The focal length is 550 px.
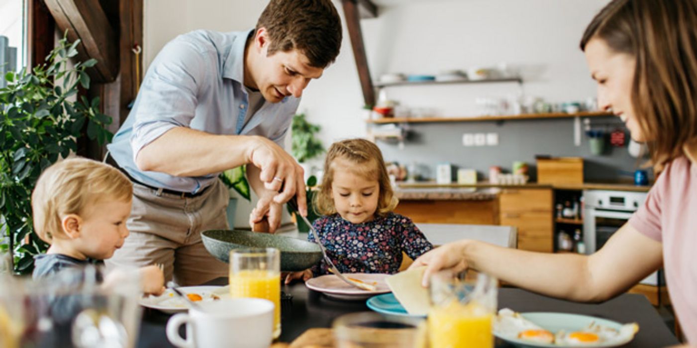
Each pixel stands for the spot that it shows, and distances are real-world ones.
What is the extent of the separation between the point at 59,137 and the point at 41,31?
2.18 ft

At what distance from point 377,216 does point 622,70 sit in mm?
1092

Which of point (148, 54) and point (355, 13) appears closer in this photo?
point (148, 54)

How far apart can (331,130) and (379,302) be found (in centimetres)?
598

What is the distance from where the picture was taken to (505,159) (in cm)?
631

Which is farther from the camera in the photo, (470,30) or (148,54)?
(470,30)

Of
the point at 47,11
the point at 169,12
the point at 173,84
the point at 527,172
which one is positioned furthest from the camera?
the point at 527,172

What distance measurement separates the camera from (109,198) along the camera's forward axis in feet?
4.29

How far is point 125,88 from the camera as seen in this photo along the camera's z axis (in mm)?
2686

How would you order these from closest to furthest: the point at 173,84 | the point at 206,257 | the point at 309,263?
the point at 309,263
the point at 173,84
the point at 206,257

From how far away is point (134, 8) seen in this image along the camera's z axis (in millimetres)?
2760

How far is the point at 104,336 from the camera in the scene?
1.96 feet

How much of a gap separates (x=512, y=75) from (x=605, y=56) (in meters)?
5.40

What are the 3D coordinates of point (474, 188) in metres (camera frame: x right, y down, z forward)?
(1.32, 0.15, 5.78)

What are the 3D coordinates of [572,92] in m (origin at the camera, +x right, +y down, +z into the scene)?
(2.47, -0.90, 6.10)

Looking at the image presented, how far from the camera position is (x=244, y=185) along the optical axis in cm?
362

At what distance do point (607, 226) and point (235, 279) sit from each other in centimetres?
500

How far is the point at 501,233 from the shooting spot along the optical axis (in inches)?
104

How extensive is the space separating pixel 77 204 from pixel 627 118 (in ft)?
3.85

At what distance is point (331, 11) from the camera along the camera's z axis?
1.63 metres

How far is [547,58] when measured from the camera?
6.20 meters

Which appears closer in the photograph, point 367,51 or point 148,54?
point 148,54

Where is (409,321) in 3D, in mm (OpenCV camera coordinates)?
(79, 193, 721)
